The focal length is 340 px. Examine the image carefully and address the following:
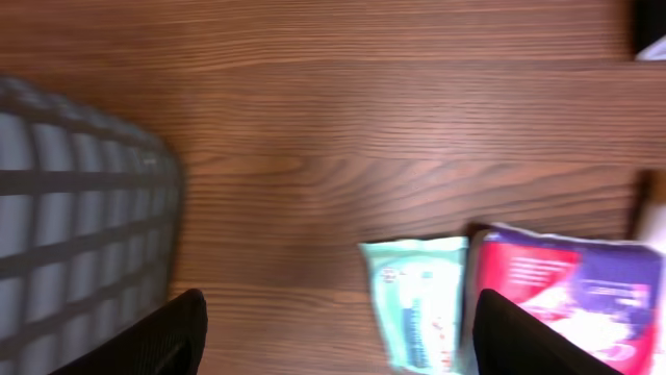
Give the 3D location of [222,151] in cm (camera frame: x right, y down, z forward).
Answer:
(-10.7, -3.5, 32.1)

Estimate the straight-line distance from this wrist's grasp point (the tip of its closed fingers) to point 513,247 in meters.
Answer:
0.21

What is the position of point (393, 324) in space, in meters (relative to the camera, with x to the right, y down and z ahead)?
(0.050, 0.114, 0.284)

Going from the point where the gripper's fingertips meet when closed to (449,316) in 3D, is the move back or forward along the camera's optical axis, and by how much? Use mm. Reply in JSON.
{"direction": "forward", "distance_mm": 181}

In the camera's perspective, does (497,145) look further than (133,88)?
No

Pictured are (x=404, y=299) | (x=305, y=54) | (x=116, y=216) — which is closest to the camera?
(x=116, y=216)

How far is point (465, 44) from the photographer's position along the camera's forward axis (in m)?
0.30

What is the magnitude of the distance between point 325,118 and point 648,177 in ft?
0.94

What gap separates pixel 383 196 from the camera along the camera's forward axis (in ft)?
1.02

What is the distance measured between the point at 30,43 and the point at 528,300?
50.4 cm

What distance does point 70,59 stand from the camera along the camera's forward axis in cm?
32.9

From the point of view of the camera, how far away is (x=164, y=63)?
321 millimetres

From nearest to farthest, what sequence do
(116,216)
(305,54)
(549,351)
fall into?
(549,351) < (116,216) < (305,54)

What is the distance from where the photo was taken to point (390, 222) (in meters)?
0.31

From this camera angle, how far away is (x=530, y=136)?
11.69 inches

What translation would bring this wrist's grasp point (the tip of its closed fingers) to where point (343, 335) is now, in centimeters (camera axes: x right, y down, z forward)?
(1.0, 10.5, 22.4)

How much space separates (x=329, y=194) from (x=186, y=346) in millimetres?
234

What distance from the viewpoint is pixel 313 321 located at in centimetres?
32.1

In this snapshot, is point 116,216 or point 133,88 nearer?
point 116,216

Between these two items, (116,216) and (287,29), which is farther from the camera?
(287,29)

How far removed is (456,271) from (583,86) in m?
0.20

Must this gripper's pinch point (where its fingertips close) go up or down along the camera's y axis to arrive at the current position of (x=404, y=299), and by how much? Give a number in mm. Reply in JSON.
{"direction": "down", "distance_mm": 59}

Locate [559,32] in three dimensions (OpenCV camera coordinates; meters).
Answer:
(0.195, -0.136, 0.291)

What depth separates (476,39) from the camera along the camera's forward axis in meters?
0.30

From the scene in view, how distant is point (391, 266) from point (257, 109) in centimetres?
18.7

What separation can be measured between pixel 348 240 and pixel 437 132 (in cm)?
12.7

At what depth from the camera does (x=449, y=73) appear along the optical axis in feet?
0.98
